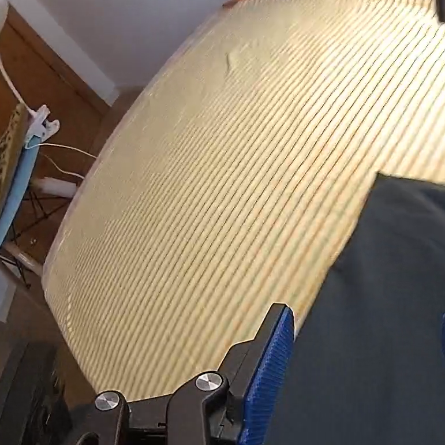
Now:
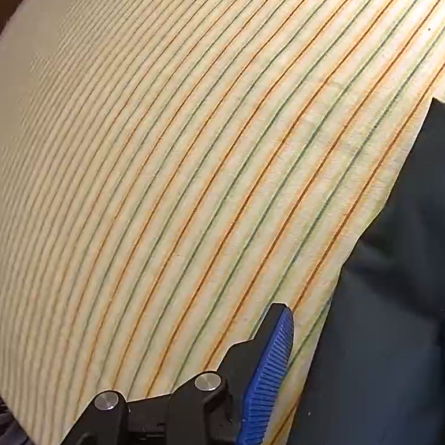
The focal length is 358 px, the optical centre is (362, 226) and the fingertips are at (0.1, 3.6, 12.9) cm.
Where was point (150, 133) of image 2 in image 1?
[228, 214]
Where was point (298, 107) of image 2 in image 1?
[311, 194]
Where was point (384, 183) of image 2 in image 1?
[350, 229]
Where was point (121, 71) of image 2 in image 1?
[207, 180]
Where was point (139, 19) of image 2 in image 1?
[217, 149]
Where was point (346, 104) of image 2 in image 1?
[335, 188]
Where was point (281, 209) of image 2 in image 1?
[300, 250]
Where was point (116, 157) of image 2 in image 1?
[205, 228]
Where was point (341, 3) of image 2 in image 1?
[333, 129]
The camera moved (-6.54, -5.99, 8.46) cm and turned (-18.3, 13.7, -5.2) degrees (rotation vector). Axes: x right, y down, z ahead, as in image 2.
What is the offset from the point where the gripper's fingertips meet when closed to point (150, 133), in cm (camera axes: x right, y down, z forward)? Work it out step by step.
Match in image 1: (228, 214)
Lens distortion: too large to triangulate
Estimated depth ~ 14.5 cm
Right of the camera ~ -10.2 cm
Down from the camera ~ -4.4 cm
Offset = (right, down, depth) - fingertips = (-10.2, -4.4, 14.5) - (0.1, 3.6, 12.9) = (-10.3, -8.0, 1.6) cm
Is that point where the fingertips would close? no
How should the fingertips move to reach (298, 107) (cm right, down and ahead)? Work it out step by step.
Match in image 1: (311, 194)
Lens distortion: small
With the camera's turn undone = (311, 194) rotated by (18.3, -13.7, 5.2) degrees = (218, 54)
Shift in x = 218 - 298 = -80 px
Pixels from centre = 218 - 362 = -144 px
Depth = (focal length * move right - pixels from centre * move ahead) / shift = (358 * (-6.54) - (-144) * 8.46) / (-80) = (-2341.32 - (-1218.24)) / (-80) = -1123.08 / (-80) = 14.0 cm
Right of the camera ~ -2.6 cm
Down from the camera ~ -4.9 cm
Offset = (right, down, depth) - fingertips = (-2.6, -4.9, 14.0) - (0.1, 3.6, 12.9) = (-2.7, -8.5, 1.1) cm
Is that point where the fingertips would close? no
